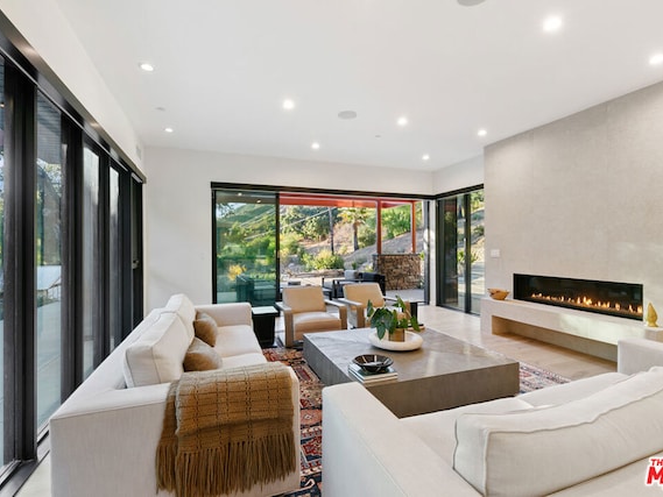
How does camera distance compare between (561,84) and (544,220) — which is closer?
(561,84)

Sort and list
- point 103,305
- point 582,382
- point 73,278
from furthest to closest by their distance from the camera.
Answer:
point 103,305
point 73,278
point 582,382

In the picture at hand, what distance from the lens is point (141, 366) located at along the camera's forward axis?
1633 mm

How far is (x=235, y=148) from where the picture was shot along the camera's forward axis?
5.47m

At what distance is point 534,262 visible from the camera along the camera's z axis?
15.2 feet

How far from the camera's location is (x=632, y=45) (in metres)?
2.73

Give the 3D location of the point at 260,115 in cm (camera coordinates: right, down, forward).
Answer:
(-88, -163, 411)

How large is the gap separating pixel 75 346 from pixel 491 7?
386 cm

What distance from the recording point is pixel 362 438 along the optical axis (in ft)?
3.56

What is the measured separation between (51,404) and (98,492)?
4.52 ft

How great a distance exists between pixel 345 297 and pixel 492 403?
317cm

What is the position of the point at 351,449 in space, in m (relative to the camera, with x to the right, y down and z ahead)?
(0.07, 0.68, 1.13)

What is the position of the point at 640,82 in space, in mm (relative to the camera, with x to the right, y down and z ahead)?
(3070, -1656, 3358)

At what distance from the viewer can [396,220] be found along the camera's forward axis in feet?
42.6

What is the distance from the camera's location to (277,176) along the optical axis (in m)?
6.00

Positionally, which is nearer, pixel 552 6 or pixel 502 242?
pixel 552 6

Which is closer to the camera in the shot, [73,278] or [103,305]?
[73,278]

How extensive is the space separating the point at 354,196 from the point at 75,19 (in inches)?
194

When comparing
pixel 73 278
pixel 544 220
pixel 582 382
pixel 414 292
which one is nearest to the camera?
pixel 582 382

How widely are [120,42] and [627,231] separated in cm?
515

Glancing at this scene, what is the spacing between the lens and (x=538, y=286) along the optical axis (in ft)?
15.4

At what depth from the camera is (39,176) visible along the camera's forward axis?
216 centimetres

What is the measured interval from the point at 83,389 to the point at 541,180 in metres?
5.22
